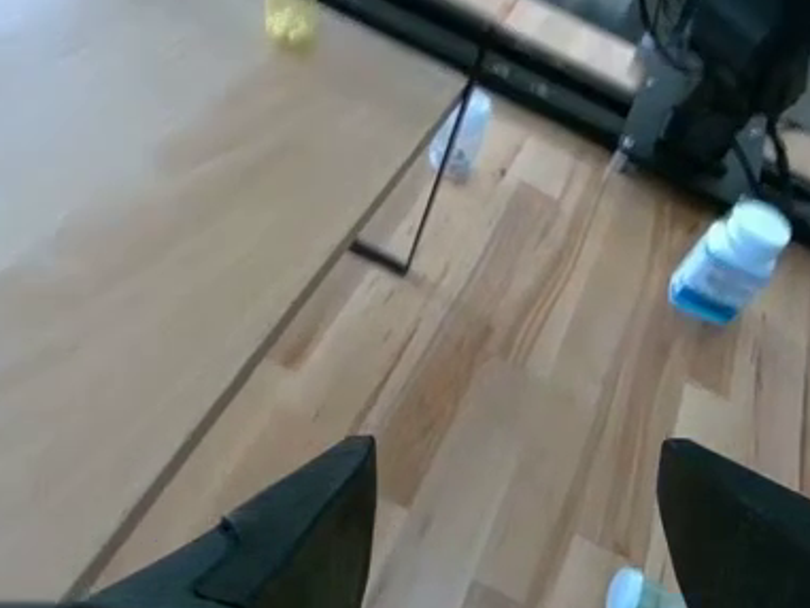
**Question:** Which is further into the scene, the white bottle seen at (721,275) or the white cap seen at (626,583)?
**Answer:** The white bottle

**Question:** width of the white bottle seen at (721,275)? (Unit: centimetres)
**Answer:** 5.3 cm

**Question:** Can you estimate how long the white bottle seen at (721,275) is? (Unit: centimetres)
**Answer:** 9.2 cm

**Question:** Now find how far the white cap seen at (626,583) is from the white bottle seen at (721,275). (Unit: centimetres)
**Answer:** 22.9 cm

